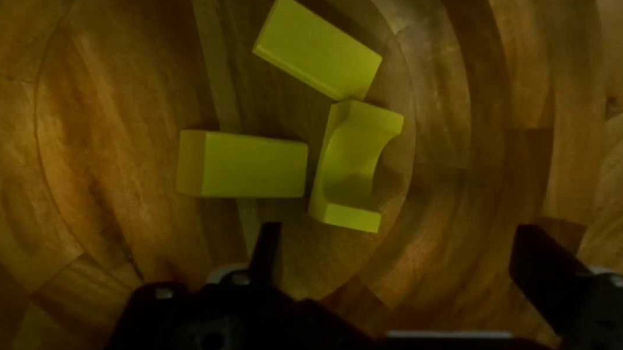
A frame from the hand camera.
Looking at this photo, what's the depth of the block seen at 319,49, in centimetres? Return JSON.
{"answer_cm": 20.7}

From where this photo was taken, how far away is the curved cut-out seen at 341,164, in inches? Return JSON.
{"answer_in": 8.7}

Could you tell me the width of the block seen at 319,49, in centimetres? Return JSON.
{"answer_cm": 3.1}

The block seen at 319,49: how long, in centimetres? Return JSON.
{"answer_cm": 6.0}

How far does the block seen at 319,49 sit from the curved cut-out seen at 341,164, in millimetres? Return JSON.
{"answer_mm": 58}

